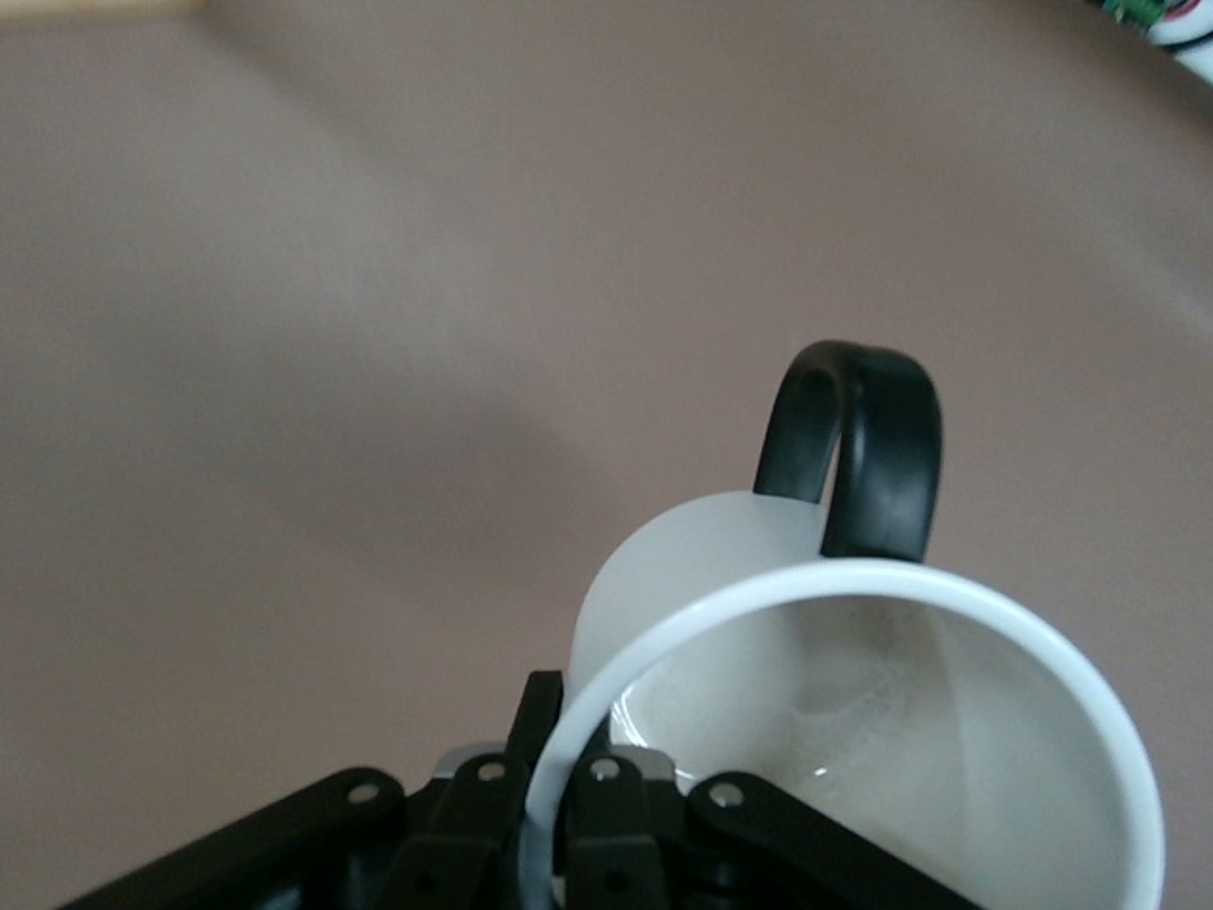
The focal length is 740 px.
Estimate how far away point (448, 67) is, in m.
0.412
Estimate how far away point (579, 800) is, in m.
0.110
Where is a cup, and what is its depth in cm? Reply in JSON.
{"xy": [768, 634], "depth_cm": 17.8}
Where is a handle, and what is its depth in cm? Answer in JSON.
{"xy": [869, 393], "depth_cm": 11.0}
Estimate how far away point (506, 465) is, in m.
0.399
